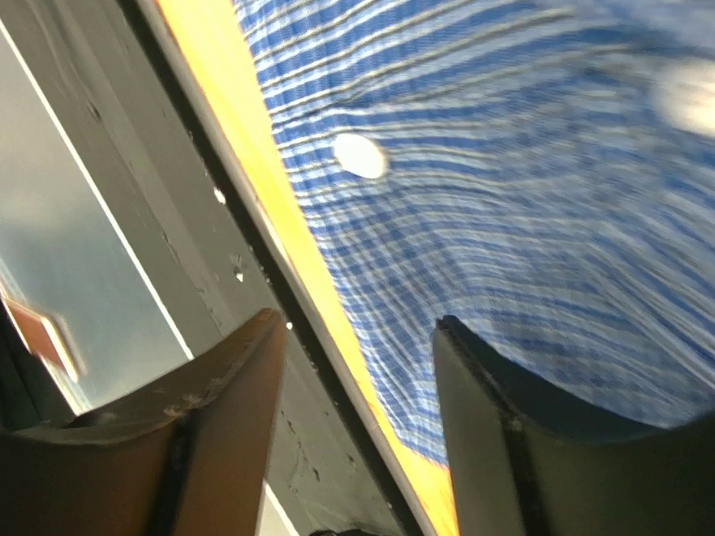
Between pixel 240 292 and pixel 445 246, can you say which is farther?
pixel 240 292

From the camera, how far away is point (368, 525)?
30.2cm

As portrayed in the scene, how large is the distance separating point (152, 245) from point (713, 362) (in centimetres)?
28.7

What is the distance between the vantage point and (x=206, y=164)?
0.25 metres

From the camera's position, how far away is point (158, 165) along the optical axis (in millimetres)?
275

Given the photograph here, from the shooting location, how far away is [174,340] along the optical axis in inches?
14.13

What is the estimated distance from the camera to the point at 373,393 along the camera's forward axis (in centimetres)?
24.6

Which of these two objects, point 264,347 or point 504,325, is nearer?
point 264,347

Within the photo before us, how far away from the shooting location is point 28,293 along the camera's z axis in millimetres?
561

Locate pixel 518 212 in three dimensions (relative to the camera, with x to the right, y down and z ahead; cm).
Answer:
(4.0, -1.4, 13.0)

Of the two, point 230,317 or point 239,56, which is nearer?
point 239,56

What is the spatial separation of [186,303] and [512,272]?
234 millimetres

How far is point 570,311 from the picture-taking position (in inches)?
5.40

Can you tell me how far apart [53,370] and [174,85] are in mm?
523

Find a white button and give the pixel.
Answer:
[359,153]

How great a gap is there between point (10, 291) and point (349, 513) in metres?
0.51

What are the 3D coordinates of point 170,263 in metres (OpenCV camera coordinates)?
(-0.112, -0.002, 0.312)

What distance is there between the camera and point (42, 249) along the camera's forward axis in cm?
46.5
